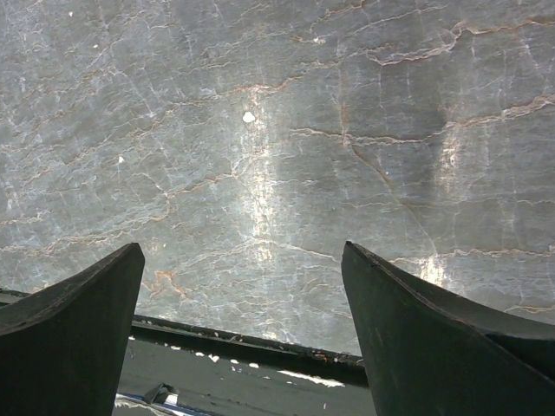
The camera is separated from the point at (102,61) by 23.2 cm.
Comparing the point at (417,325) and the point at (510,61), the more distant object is the point at (510,61).
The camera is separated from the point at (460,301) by 9.3 cm.
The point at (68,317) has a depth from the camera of 8.4 cm.
